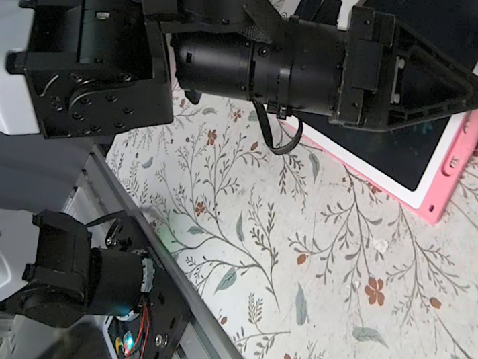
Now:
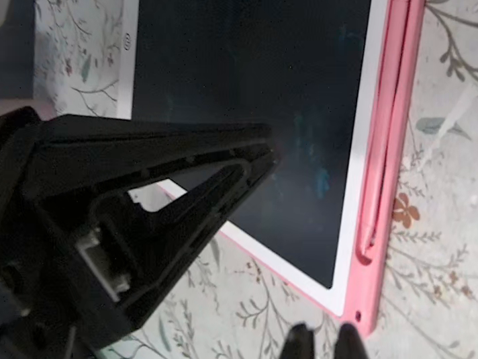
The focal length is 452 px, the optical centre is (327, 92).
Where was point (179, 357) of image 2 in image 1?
[251, 245]
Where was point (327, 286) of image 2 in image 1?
[412, 189]
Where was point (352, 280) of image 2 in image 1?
[433, 186]
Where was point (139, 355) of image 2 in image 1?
[206, 245]
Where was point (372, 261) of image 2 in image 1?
[451, 176]
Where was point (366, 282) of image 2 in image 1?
[443, 188]
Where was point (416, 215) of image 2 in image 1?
out of view
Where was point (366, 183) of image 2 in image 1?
[460, 129]
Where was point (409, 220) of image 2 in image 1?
out of view
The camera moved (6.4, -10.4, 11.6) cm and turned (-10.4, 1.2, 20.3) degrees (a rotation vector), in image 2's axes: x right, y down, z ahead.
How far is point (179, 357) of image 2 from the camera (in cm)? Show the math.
Same point in image 1: (251, 245)
Lens distortion: small, but non-square pixels can throw off triangulation
Depth ≈ 32.7 cm
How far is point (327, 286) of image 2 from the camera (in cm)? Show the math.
Same point in image 1: (412, 189)
Lens distortion: small, but non-square pixels can throw off triangulation
Depth ≈ 22.0 cm
